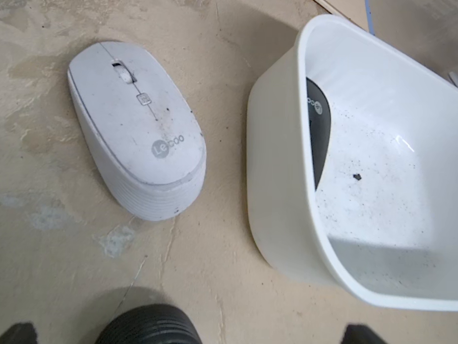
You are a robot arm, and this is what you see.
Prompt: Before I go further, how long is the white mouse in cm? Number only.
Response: 9.7

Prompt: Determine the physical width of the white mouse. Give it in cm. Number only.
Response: 5.7

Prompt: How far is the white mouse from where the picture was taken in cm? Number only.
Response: 16.6

